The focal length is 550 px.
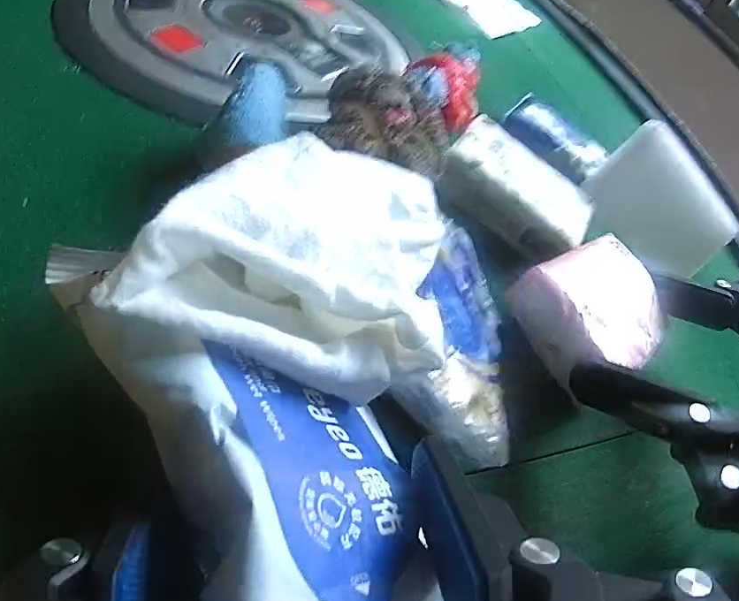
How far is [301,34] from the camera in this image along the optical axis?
0.29 metres

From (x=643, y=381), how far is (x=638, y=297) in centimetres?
5.6

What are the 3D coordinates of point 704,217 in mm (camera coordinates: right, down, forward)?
(187, -45, 259)

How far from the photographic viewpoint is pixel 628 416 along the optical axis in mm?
167

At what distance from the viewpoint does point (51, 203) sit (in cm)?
15.6

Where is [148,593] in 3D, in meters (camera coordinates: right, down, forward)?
(-0.035, 0.049, 0.076)

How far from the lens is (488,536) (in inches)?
3.28

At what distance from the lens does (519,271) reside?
9.37 inches

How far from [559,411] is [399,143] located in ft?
0.38

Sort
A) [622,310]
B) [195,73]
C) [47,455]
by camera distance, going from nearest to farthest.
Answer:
[47,455], [622,310], [195,73]

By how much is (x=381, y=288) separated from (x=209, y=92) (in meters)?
0.16

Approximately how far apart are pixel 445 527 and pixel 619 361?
0.401 feet

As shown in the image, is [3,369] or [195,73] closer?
[3,369]

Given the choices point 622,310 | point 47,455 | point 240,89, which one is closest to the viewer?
point 47,455

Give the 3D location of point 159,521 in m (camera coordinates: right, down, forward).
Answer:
(-0.037, 0.040, 0.088)

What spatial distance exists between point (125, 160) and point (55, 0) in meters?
0.14

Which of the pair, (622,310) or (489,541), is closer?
(489,541)

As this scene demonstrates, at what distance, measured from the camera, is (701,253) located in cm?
26.3

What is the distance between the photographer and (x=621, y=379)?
0.17m

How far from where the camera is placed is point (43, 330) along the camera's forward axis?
13.2 cm

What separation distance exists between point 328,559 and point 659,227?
0.845 ft

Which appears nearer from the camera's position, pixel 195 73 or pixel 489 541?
pixel 489 541

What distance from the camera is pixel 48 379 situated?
125 mm
